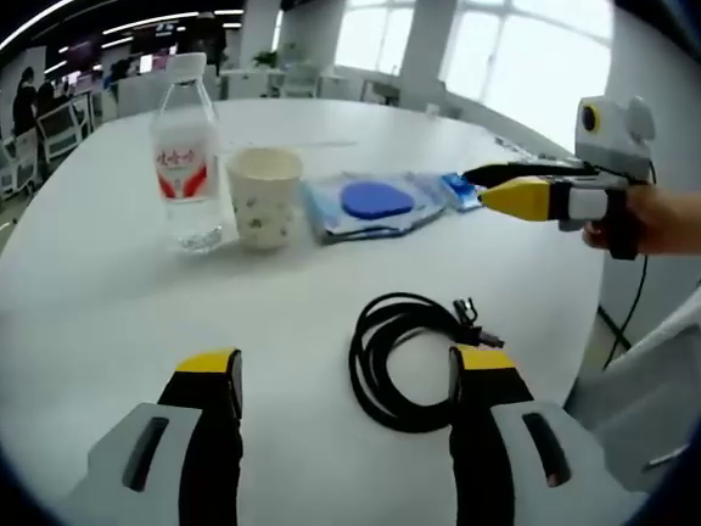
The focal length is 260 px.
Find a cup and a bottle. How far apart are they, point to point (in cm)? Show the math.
Cup: at (258, 196), depth ≈ 19.5 cm
Bottle: at (185, 143), depth ≈ 15.4 cm
Difference in the image plane ≈ 6.0 cm
Depth difference = 19.5 - 15.4 = 4.1 cm
Straight-line distance = √(difference in the image plane² + depth difference²) = √(6.0² + 4.1²) = 7.3 cm
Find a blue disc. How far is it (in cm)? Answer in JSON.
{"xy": [366, 200], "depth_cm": 32.7}
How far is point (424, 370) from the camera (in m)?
0.168
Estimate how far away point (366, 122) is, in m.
0.760
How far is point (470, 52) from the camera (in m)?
1.830
